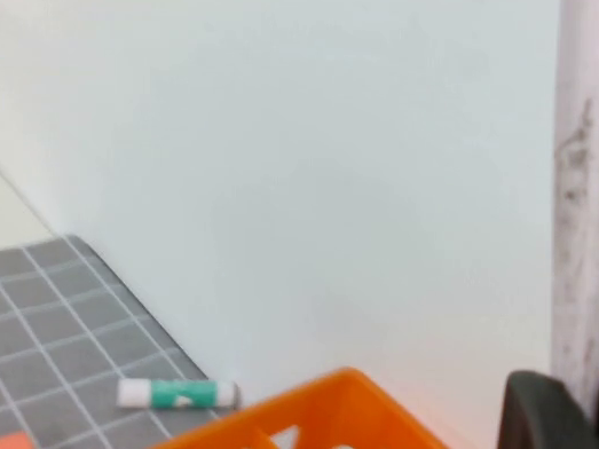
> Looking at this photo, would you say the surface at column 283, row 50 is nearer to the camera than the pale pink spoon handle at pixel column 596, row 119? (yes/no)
No.
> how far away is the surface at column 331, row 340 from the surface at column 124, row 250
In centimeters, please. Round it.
25 cm.
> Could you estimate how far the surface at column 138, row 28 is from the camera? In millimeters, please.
509 mm.
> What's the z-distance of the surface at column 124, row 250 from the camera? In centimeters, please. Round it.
61 cm.
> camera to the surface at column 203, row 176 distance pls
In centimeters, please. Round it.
50 cm.
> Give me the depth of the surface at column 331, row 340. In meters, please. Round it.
0.43 m.
